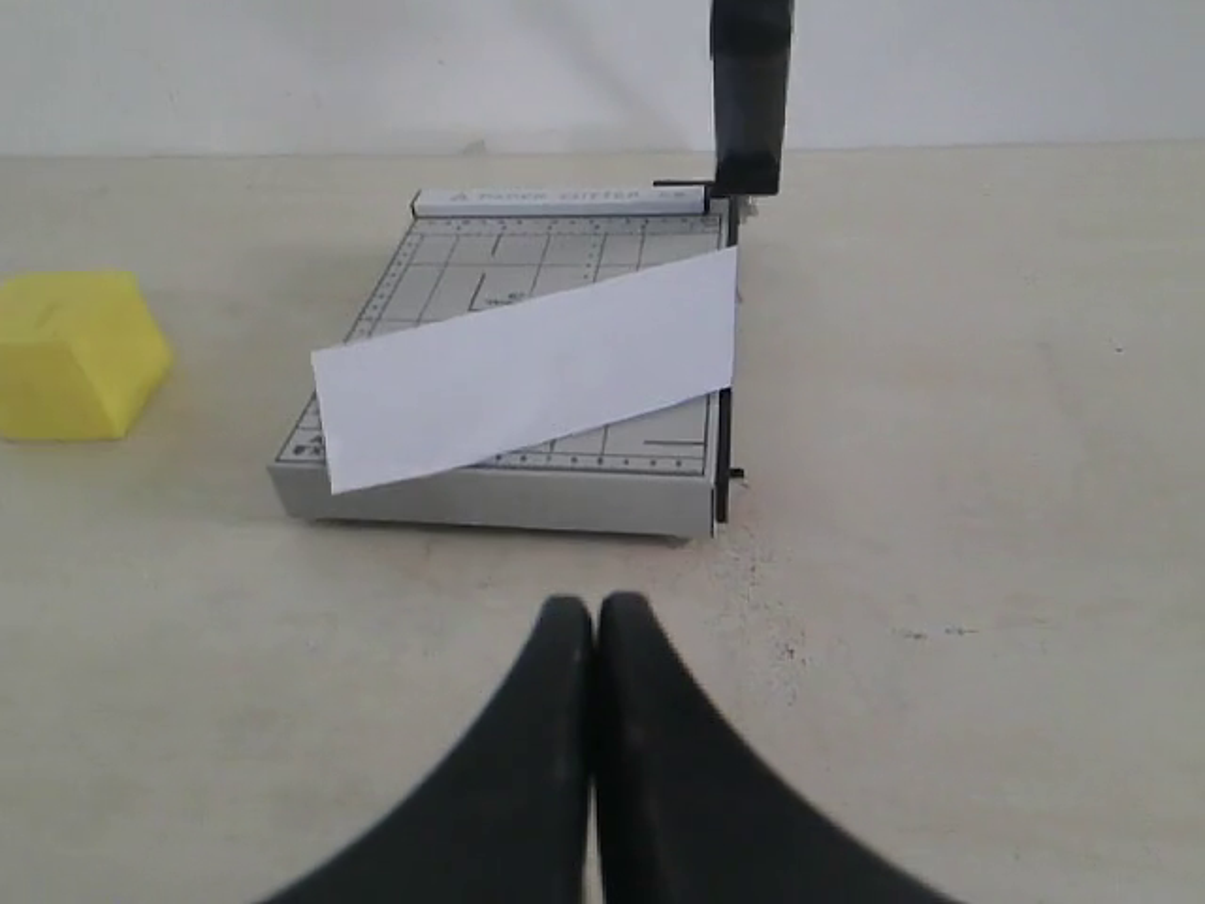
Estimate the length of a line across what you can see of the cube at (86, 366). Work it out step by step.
Actual span ≈ 8.0 cm
Edges: (86, 274), (86, 439)
Span in the image = 439 − 274 = 165 px
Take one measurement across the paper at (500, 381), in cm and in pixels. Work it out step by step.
Actual span ≈ 18.1 cm
Edges: (322, 426), (733, 323)
Span in the image = √((733 − 322)² + (426 − 323)²) = 424 px
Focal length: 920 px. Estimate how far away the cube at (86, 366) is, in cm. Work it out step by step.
Distance = focal length × actual span ÷ span in the image = 920 × 8.0 ÷ 165 = 44.6 cm
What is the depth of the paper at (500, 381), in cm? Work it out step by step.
Distance = focal length × actual span ÷ span in the image = 920 × 18.1 ÷ 424 = 39.3 cm
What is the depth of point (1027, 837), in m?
0.271
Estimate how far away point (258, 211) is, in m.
0.629
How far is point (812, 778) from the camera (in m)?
0.290
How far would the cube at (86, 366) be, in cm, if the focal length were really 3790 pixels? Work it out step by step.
Distance = focal length × actual span ÷ span in the image = 3790 × 8.0 ÷ 165 = 183.8 cm
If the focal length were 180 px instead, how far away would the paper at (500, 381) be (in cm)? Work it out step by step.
Distance = focal length × actual span ÷ span in the image = 180 × 18.1 ÷ 424 = 7.7 cm
